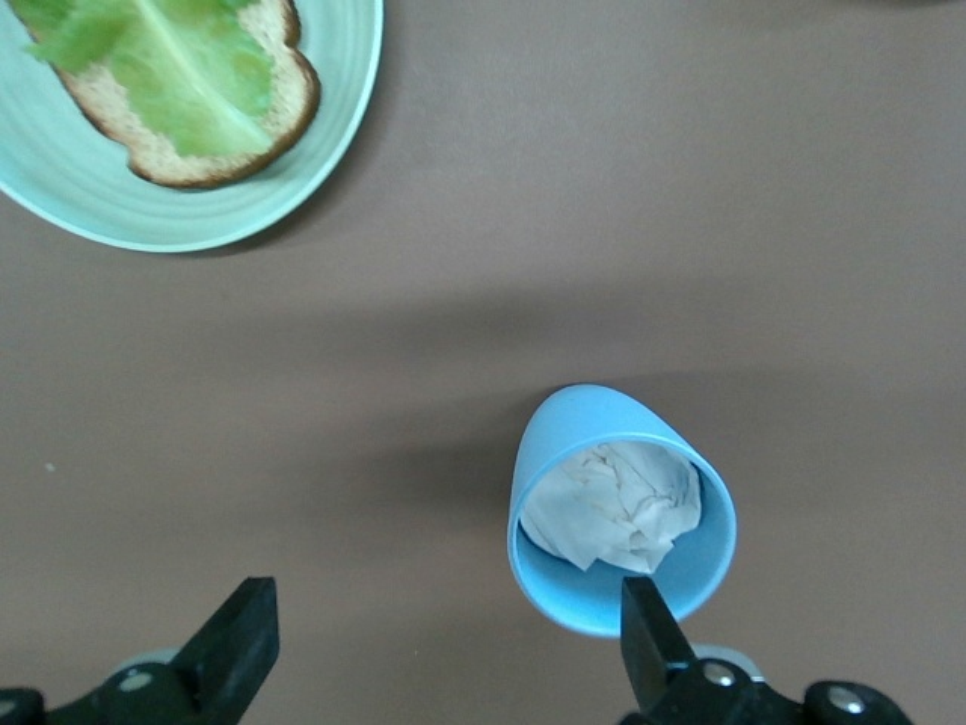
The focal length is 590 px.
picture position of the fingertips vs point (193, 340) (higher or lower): Lower.
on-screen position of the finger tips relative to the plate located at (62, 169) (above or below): Below.
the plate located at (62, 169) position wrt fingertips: 7.1 inches to the left; 5.6 inches up; 4.3 inches forward.
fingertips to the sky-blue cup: 1.9 inches to the right; 1.4 inches up; 3.0 inches forward.
